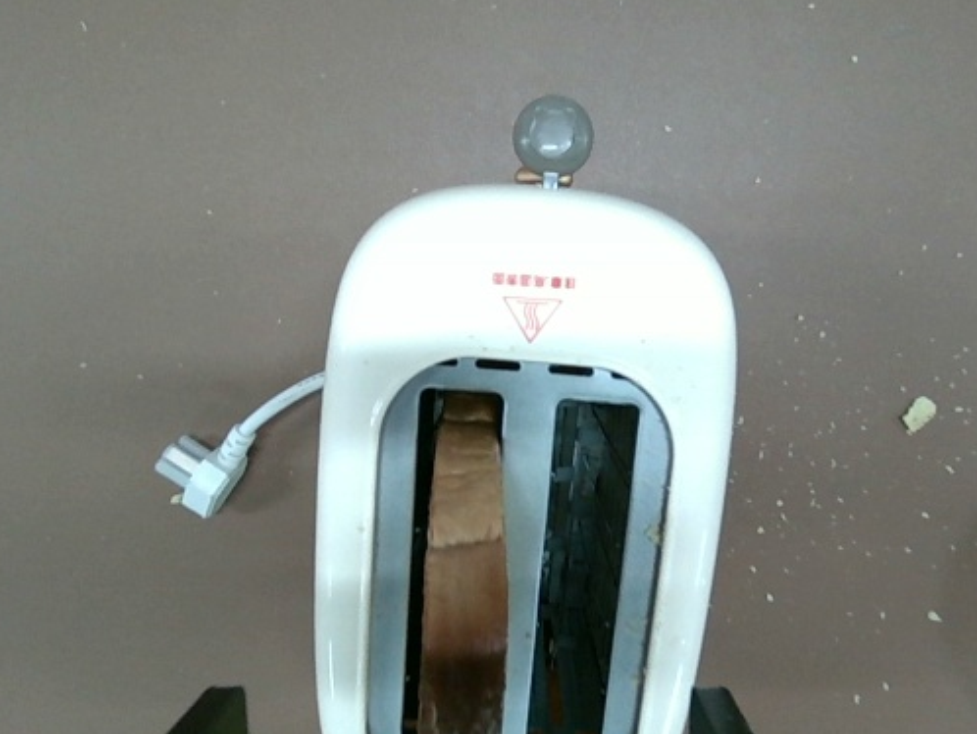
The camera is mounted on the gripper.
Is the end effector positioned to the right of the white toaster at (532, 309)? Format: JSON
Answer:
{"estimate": false}
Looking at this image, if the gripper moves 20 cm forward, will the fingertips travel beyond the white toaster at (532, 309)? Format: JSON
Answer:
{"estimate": true}
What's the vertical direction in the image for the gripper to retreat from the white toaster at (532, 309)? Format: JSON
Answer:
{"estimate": "down"}
